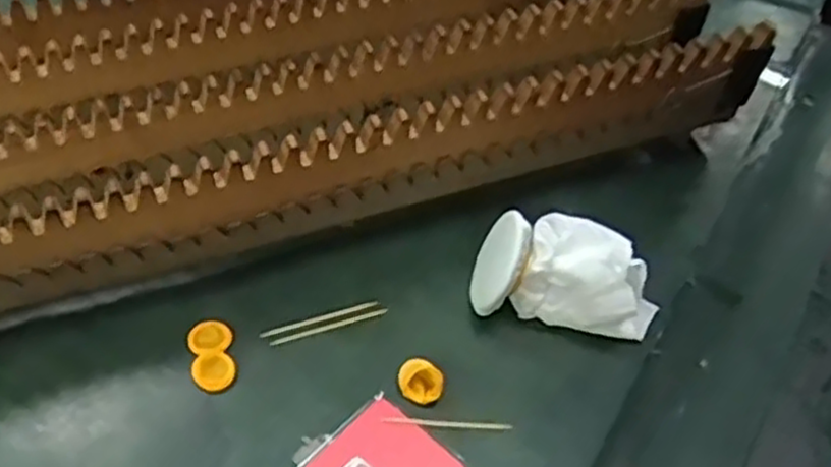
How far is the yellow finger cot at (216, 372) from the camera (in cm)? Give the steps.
Edges: (190, 371), (236, 371)
Physical span: about 2.3 cm
Span in the image = 236 - 190 = 46 px
Focal length: about 780 px
Distance from the camera = focal length * physical span / span in the image = 780 * 2.3 / 46 = 39.0 cm
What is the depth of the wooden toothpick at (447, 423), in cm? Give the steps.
Edges: (382, 420), (511, 428)
Physical span: about 6.0 cm
Span in the image = sqrt((511 - 382)^2 + (428 - 420)^2) = 129 px
Distance from the camera = focal length * physical span / span in the image = 780 * 6.0 / 129 = 36.3 cm
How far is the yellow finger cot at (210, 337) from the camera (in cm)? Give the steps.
Edges: (186, 337), (233, 337)
Physical span: about 2.4 cm
Span in the image = 233 - 186 = 47 px
Distance from the camera = focal length * physical span / span in the image = 780 * 2.4 / 47 = 39.8 cm
